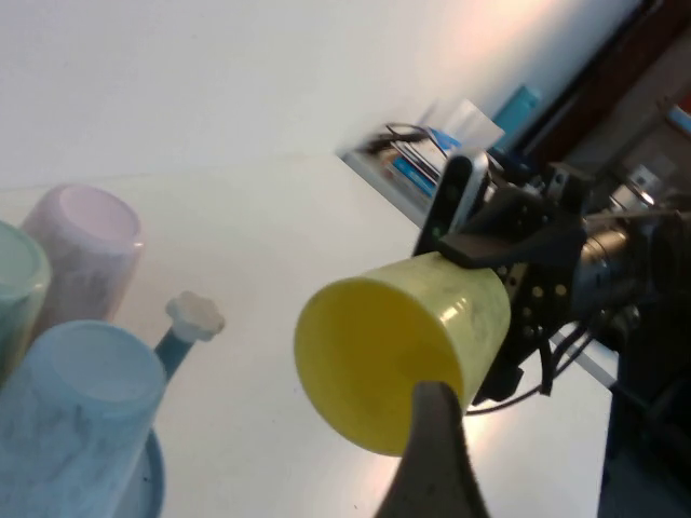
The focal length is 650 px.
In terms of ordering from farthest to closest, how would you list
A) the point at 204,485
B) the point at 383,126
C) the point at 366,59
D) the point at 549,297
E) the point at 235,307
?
the point at 383,126, the point at 366,59, the point at 235,307, the point at 204,485, the point at 549,297

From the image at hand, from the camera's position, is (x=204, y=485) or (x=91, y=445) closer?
(x=91, y=445)

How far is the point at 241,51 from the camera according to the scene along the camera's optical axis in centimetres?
69.3

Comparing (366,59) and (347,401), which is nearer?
(347,401)

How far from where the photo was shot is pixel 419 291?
26.4 centimetres

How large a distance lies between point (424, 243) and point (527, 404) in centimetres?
52.9

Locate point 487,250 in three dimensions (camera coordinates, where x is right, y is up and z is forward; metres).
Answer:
(0.071, 0.008, 0.315)

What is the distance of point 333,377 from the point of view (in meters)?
0.287

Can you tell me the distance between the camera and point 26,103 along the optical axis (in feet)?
1.714

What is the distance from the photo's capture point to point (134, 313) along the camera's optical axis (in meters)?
0.542

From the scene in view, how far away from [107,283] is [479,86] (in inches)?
50.41

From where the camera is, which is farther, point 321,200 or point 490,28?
point 490,28

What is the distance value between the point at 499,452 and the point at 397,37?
607 millimetres

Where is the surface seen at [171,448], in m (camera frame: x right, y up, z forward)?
(-0.120, -0.128, 0.464)

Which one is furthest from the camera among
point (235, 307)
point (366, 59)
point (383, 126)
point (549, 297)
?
point (383, 126)

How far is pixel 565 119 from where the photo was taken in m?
2.428

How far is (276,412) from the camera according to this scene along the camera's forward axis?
561 millimetres

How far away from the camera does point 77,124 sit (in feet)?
1.907

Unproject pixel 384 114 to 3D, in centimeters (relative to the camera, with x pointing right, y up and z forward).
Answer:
(7.8, 27.2, 116.1)

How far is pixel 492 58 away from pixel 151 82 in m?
0.989

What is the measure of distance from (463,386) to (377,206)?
864 mm

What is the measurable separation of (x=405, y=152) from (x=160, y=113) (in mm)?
647

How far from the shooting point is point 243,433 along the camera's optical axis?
1.698 ft
